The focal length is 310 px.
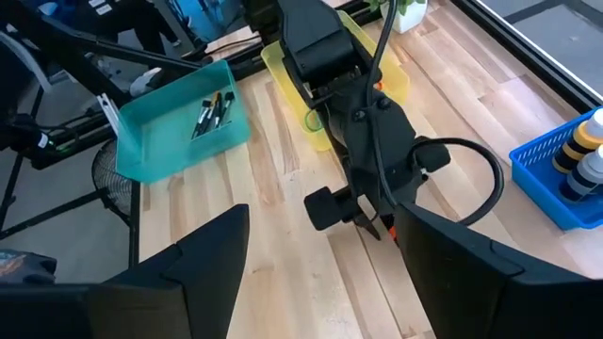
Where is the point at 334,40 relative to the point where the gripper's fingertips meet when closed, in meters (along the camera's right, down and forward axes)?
(0.026, -0.150, 0.207)

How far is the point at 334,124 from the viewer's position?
0.30 m

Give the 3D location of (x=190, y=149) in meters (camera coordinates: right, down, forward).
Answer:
(-0.202, -0.034, 0.569)

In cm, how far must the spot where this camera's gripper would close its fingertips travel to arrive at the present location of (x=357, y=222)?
30.8

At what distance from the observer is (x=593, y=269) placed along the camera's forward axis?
346mm

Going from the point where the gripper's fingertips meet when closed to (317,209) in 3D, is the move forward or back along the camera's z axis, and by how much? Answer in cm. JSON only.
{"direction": "forward", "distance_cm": 27.4}

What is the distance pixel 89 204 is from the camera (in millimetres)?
1851

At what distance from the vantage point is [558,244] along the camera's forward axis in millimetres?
367

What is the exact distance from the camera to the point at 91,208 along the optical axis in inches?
72.07

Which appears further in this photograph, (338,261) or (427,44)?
(427,44)

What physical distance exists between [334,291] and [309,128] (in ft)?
0.92

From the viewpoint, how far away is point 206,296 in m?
0.07

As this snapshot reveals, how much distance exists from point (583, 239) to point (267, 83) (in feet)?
1.88

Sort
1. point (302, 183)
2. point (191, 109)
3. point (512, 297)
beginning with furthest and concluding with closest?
point (191, 109)
point (302, 183)
point (512, 297)

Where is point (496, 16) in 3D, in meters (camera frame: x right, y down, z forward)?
(0.360, -0.277, 0.556)

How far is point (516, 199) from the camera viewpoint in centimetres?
40.4

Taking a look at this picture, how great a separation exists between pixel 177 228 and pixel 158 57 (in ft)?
1.13

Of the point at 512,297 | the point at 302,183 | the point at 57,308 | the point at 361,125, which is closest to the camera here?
the point at 57,308

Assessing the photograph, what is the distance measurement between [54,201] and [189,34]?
55.32 inches

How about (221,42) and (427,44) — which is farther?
(221,42)

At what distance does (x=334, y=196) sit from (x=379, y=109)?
0.15 metres

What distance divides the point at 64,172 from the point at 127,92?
1898 mm

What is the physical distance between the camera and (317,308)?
407mm

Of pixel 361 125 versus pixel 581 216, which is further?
pixel 581 216

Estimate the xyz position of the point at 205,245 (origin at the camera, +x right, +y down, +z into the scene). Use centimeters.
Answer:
(-2.2, 1.9, 7.3)

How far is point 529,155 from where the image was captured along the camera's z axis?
400 millimetres

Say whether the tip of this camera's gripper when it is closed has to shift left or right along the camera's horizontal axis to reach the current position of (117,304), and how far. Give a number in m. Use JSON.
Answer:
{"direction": "left", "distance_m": 0.035}
